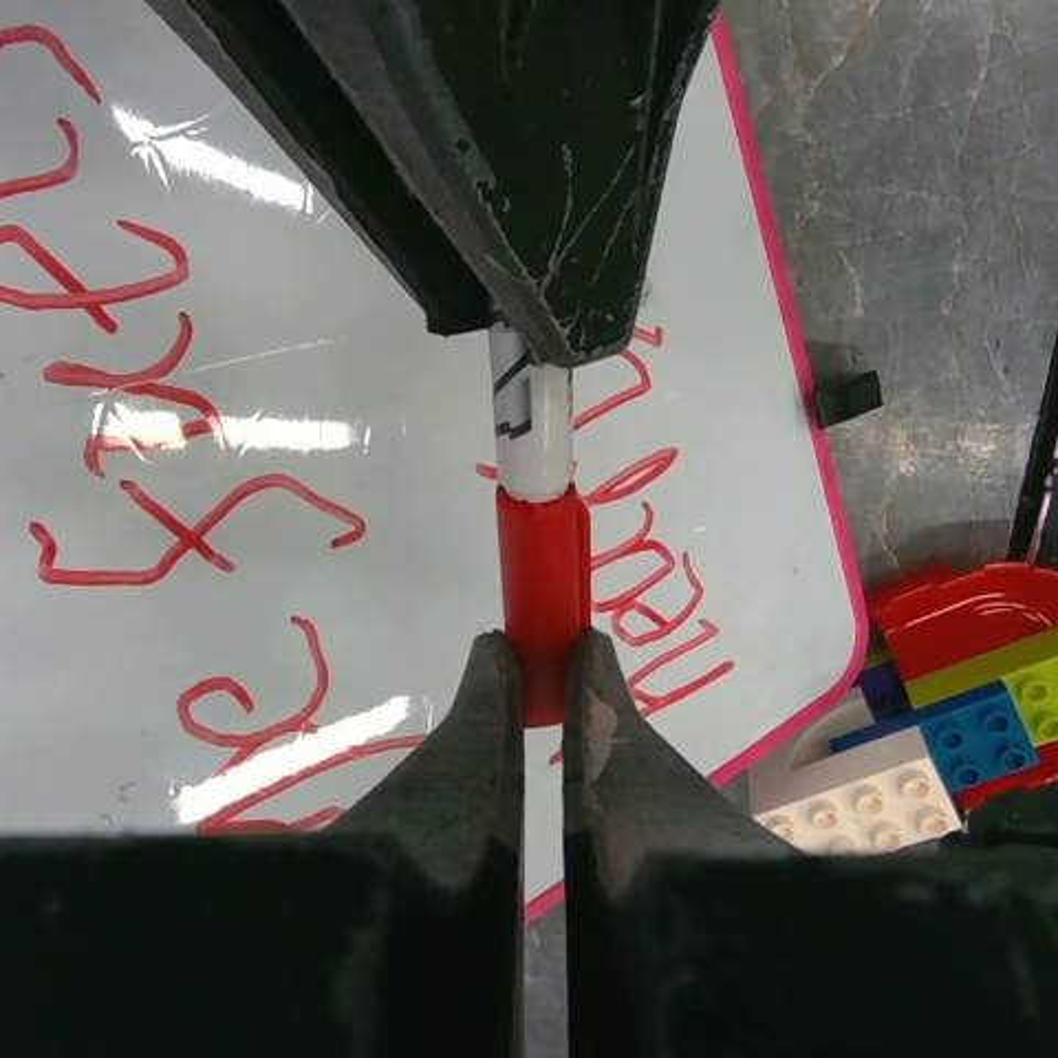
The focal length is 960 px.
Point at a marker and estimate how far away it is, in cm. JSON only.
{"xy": [543, 523], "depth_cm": 12.4}
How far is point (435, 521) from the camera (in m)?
0.26
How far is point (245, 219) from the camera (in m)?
0.23
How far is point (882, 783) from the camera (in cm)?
31.9
